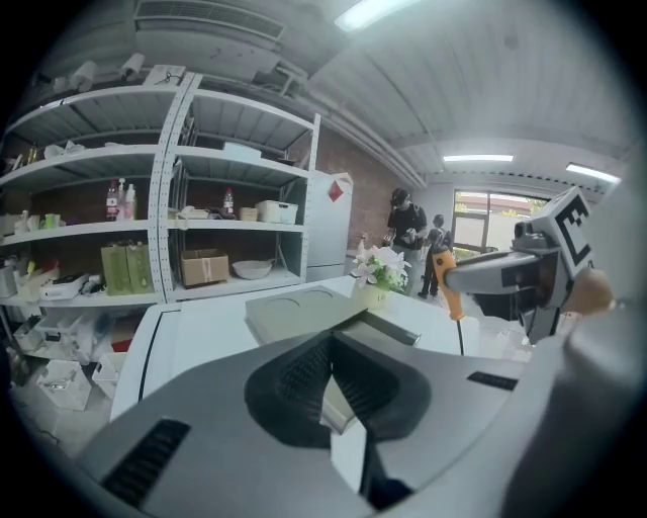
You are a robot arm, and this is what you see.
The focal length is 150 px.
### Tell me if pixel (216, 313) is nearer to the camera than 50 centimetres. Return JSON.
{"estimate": true}

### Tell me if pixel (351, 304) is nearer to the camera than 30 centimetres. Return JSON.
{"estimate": false}

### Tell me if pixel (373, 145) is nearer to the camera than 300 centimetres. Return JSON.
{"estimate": true}

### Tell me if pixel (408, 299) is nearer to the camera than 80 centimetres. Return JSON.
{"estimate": true}

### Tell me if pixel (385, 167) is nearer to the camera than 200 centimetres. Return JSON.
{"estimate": false}

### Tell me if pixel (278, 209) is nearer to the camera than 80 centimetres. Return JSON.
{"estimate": false}

